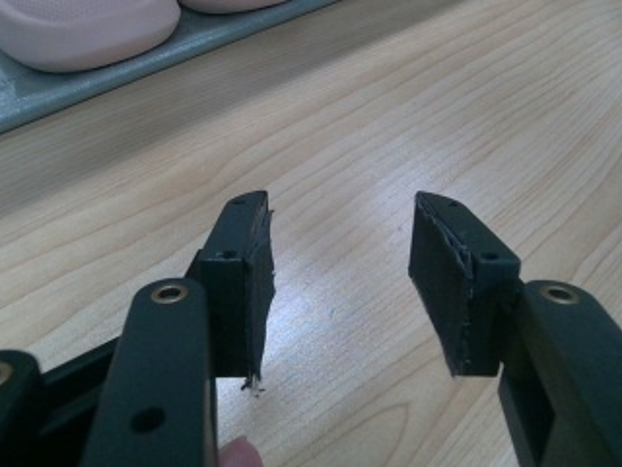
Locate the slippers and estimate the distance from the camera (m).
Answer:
(72,30), 0.187 m

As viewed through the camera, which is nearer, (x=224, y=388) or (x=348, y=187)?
(x=224, y=388)

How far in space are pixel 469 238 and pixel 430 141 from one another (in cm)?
14.1

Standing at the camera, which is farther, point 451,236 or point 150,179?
point 150,179

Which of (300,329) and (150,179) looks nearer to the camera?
(300,329)

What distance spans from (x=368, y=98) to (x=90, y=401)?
0.664 ft

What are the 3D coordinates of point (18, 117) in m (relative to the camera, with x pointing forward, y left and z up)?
(0.192, 0.133, 0.053)

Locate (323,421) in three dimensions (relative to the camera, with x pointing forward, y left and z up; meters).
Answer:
(0.142, -0.004, -0.063)

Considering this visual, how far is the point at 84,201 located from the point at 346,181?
11.4 centimetres

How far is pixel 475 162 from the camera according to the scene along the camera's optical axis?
0.213 meters

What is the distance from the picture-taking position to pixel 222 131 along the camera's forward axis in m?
0.205

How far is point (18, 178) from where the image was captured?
0.179m

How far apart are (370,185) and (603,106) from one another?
0.543 feet

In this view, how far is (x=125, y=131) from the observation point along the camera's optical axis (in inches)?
7.83

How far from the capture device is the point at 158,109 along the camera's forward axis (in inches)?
8.21

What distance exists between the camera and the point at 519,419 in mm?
71

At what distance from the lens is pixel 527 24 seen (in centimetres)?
28.7

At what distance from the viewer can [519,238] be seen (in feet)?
0.626
